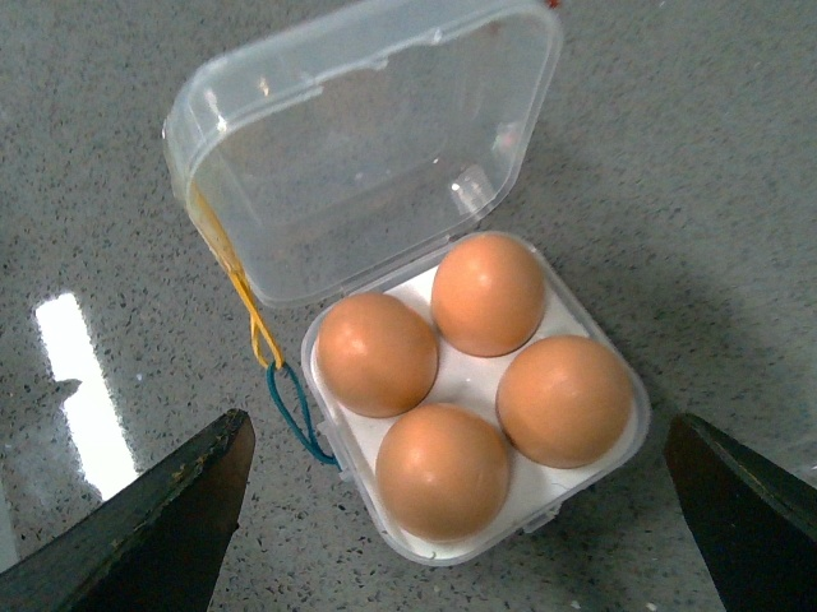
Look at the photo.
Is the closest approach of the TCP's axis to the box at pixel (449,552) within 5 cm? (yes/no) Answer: no
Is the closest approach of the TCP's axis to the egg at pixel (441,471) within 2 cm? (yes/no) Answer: no
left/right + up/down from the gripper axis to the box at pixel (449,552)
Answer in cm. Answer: right by 0.4; down by 7.0
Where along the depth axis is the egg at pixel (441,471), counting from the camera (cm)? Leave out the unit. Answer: 14.3
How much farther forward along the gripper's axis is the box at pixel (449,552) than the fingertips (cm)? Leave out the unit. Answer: 2.0
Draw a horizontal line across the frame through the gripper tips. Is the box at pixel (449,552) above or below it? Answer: below
